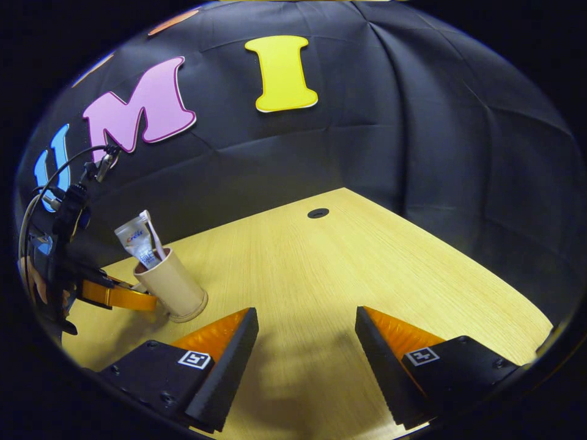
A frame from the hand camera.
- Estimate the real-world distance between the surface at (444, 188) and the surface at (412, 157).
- 14.6 centimeters
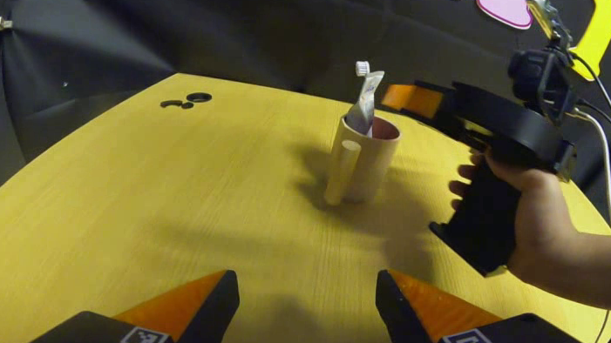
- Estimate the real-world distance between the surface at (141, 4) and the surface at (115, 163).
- 41.4 centimeters
